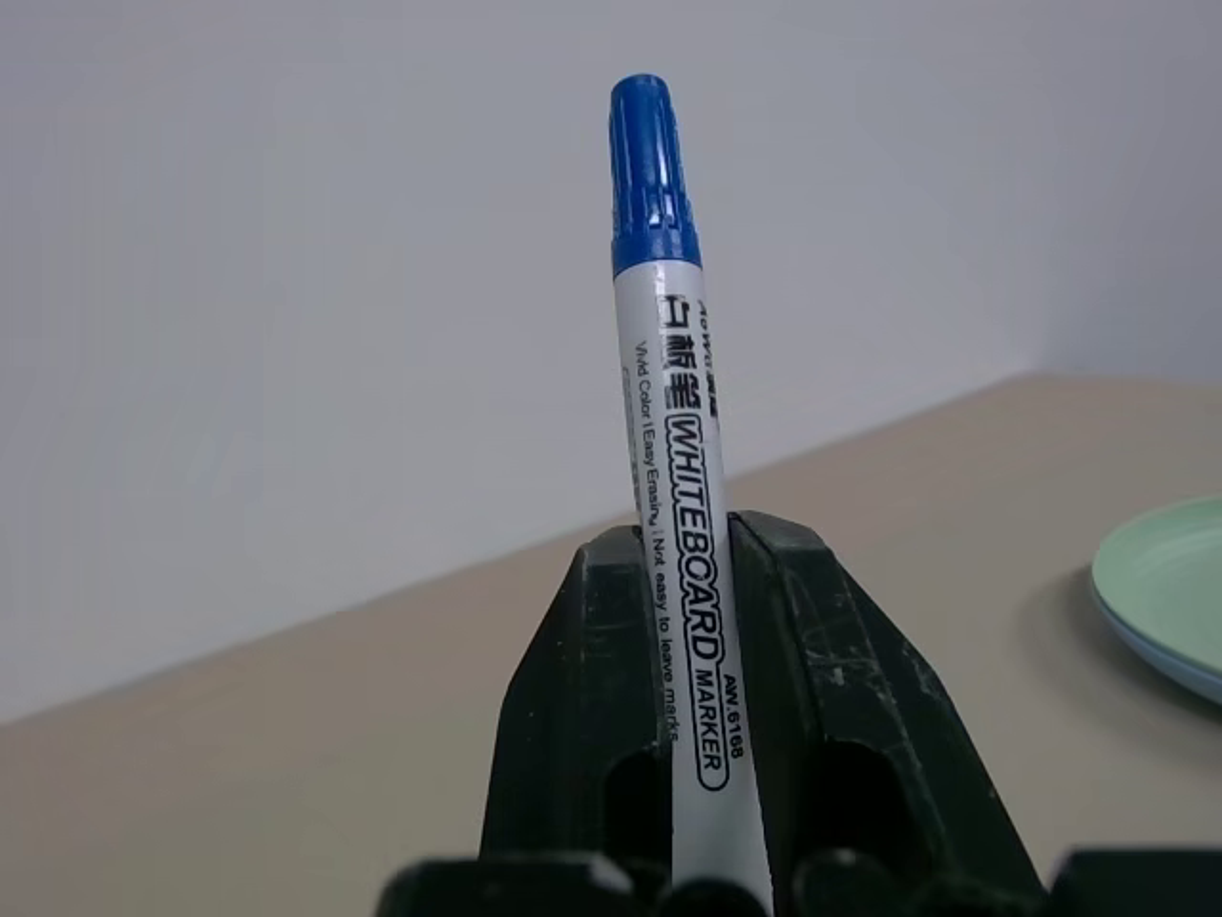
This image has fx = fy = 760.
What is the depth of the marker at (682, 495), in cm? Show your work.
Actual span ≈ 1.1 cm
Edges: (637, 500), (722, 491)
Apparent span = √((722 − 637)² + (500 − 491)²) = 85 px
Depth = focal length × actual span / apparent span = 760 × 1.1 / 85 = 9.8 cm
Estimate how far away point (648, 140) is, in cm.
10.3
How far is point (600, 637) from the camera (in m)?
0.07
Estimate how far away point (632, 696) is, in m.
0.06
